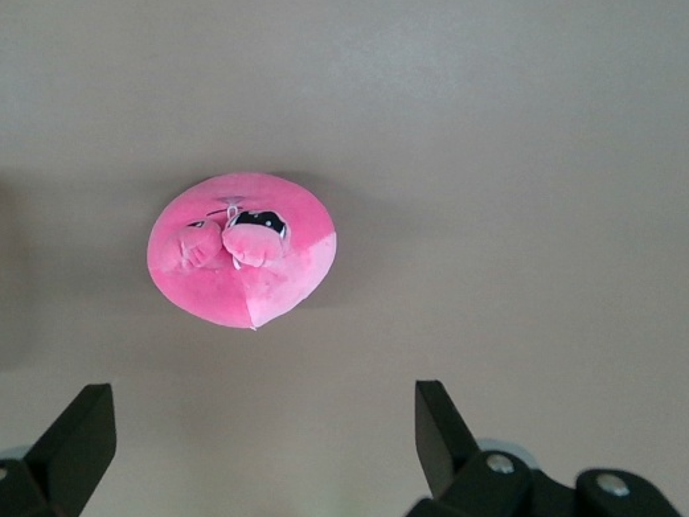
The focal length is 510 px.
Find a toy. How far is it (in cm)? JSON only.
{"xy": [245, 243], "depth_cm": 41.5}
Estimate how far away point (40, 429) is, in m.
0.650
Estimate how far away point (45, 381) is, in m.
0.638
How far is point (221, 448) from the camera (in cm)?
65.0
